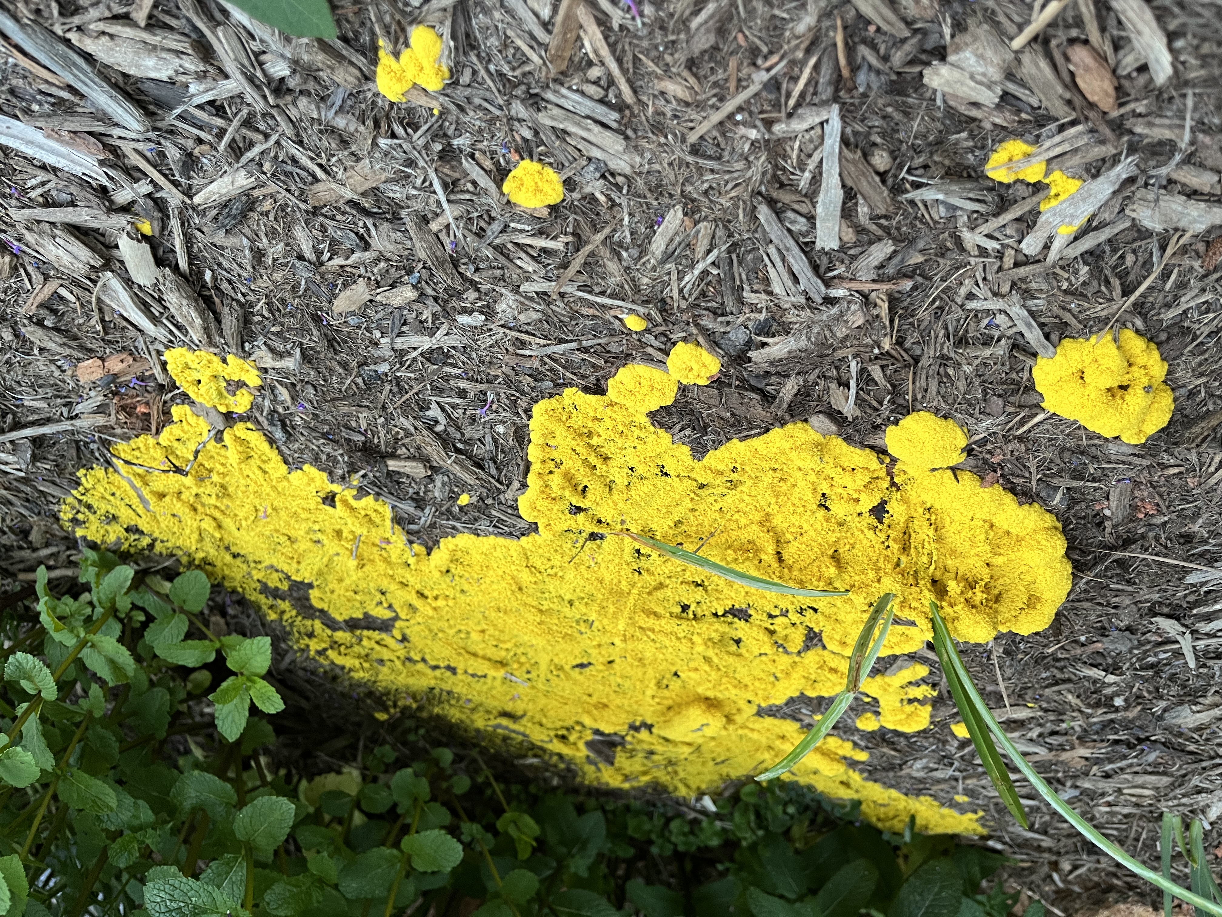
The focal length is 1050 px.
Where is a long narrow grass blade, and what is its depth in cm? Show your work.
Location: (722, 569)
Endpoints: (625, 532), (847, 593)
Apparent size = √((847 - 625)² + (593 - 532)²) = 230 px
Real size ≈ 9.8 cm
Depth = focal length × real size / apparent size = 1050 × 9.8 / 230 = 44.7 cm
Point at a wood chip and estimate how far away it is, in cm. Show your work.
Location: (830, 187)
Endpoints: (826, 248), (835, 105)
Apparent size = √((835 - 826)² + (248 - 105)²) = 143 px
Real size ≈ 5.5 cm
Depth = focal length × real size / apparent size = 1050 × 5.5 / 143 = 40.4 cm
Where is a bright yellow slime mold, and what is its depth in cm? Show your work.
Location: (612, 594)
Endpoints: (62, 514), (1045, 624)
Apparent size = √((1045 - 62)² + (624 - 514)²) = 989 px
Real size ≈ 49.8 cm
Depth = focal length × real size / apparent size = 1050 × 49.8 / 989 = 52.9 cm
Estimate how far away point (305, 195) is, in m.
0.429
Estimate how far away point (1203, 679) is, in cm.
50.2
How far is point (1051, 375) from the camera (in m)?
0.415
